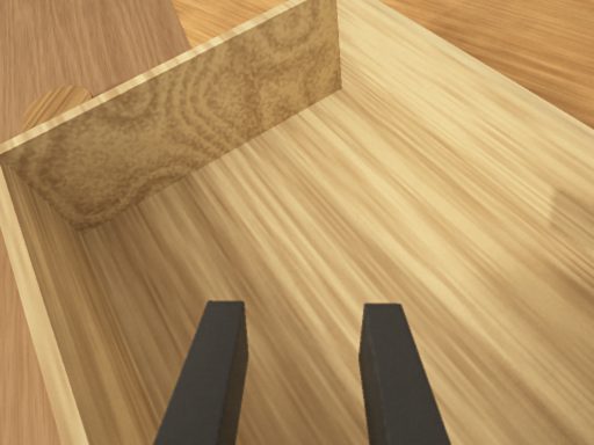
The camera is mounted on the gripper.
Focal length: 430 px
The spot at (250, 111) and the bin seen at (309, 227): distance? Use meters. Answer in JSON.
=> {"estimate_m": 0.083}
Let me know the depth of the bin seen at (309, 227). Use meters. Answer in JSON.
=> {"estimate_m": 0.236}
how far away is the spot at (566, 95) from the camera in this shot
Use meters. Answer in JSON.
=> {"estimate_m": 0.267}
From the camera, how far is the spot at (419, 56)? Use meters. Answer in JSON.
=> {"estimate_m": 0.208}
how far away is the spot at (559, 196) from the camera in this shot
Use meters. Answer in JSON.
=> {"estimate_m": 0.180}
